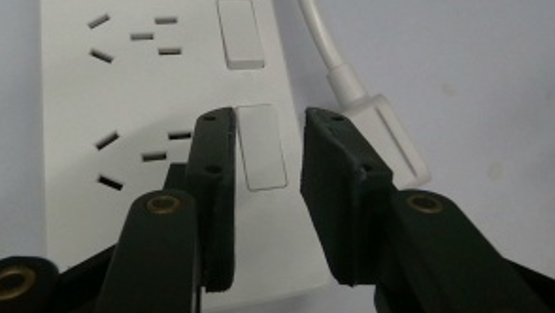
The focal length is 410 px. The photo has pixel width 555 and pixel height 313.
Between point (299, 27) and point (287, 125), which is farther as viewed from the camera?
point (299, 27)

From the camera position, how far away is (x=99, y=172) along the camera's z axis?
12.3 cm

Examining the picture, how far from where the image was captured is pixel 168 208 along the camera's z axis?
72 mm

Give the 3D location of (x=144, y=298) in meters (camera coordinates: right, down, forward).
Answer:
(-0.018, 0.019, 0.054)

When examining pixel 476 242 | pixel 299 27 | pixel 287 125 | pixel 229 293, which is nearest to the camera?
pixel 476 242

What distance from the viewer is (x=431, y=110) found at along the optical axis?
19.1 centimetres

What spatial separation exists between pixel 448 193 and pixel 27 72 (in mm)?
179

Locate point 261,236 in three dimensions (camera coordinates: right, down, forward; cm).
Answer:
(-0.5, 2.5, 12.8)

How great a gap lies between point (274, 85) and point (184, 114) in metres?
0.03

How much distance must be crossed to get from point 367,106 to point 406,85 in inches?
2.20

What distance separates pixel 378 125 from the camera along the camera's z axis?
0.469 feet

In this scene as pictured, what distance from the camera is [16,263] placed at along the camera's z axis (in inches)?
2.39

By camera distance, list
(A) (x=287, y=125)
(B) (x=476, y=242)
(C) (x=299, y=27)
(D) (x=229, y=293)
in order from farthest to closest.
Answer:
(C) (x=299, y=27), (A) (x=287, y=125), (D) (x=229, y=293), (B) (x=476, y=242)

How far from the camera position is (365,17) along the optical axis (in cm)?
19.5

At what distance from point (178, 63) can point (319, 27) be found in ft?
0.19

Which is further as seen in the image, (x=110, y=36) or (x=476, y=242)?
(x=110, y=36)

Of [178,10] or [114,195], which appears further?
[178,10]

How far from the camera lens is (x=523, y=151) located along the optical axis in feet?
0.66

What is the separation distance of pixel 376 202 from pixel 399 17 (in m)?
0.15

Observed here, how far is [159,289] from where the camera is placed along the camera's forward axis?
0.06 m

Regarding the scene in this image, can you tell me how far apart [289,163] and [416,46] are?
0.338 feet

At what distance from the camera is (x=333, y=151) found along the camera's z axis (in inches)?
3.49

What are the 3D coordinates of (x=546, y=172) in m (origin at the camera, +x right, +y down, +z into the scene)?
(0.124, 0.007, 0.201)
